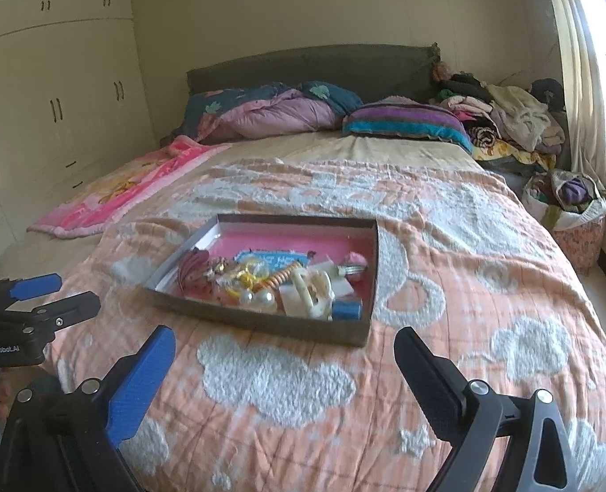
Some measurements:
* **Euclidean distance the surface at column 244, row 220 to the surface at column 184, row 62:** 2.6 m
* **Euclidean distance the surface at column 194, row 428 to the surface at column 74, row 168:** 2.6 m
* **Euclidean distance the surface at column 58, row 266 to the surface at column 483, row 76:** 2.7 m
* **the surface at column 74, row 168 depth estimate:** 1.7 m
* **distance camera to the surface at column 109, row 59:** 1.7 m
* **viewer distance to the surface at column 184, row 62:** 2.1 m
